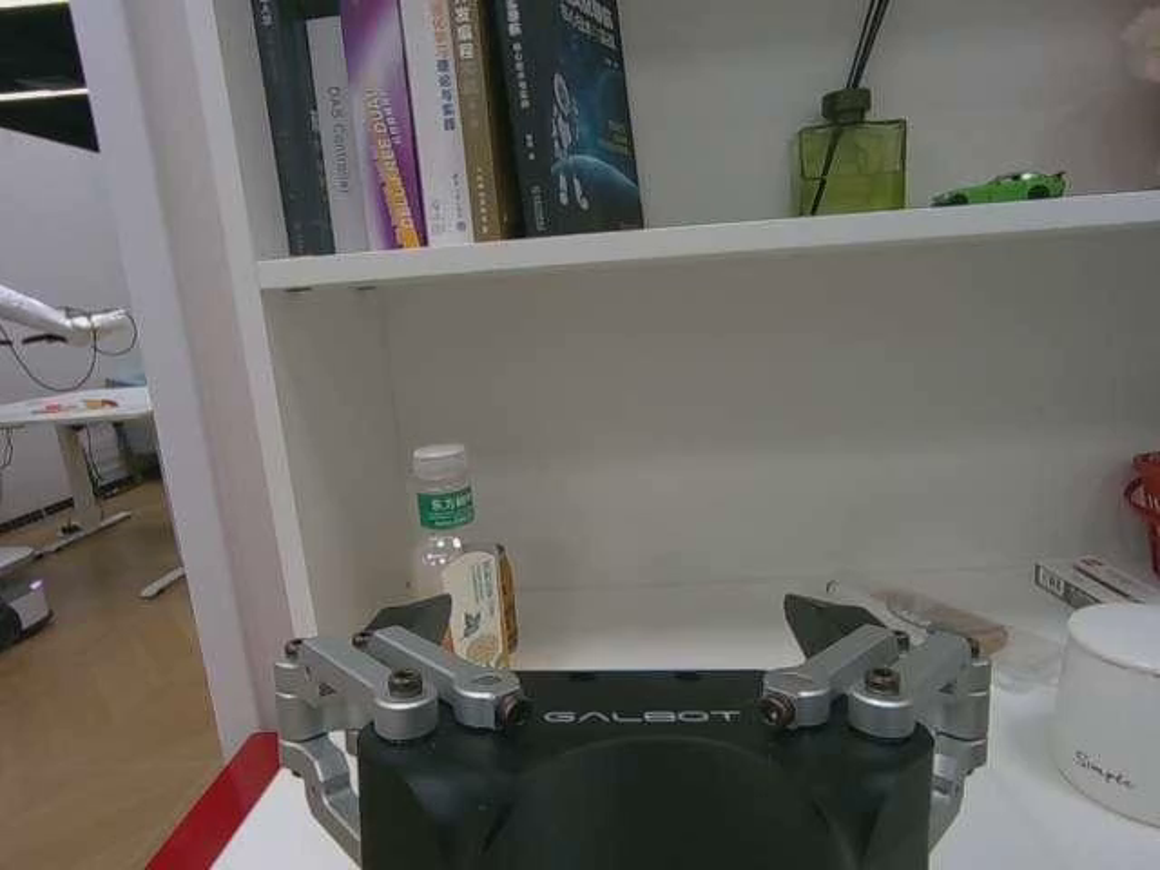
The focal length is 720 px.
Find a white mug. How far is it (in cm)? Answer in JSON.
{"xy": [1106, 734], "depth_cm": 39.8}
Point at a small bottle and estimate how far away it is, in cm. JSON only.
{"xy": [852, 158], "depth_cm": 61.5}
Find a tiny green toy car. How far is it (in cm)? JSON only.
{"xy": [1017, 185], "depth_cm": 47.4}
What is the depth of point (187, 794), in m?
1.578
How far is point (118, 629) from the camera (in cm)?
253.4
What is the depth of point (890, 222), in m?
0.438
